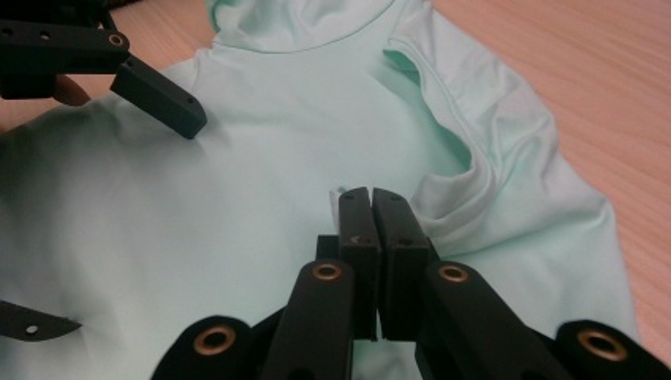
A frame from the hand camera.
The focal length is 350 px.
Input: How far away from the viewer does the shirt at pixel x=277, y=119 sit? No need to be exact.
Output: 18 cm.
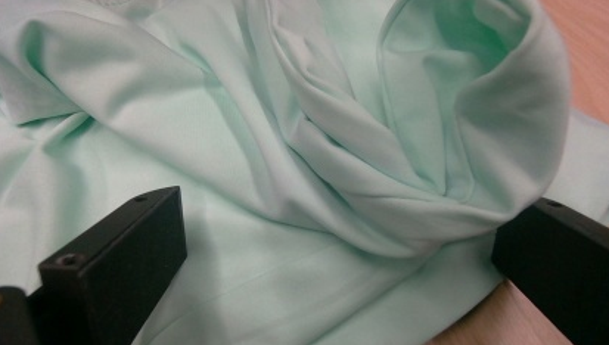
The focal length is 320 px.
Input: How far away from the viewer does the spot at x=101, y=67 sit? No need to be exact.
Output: 11 cm.
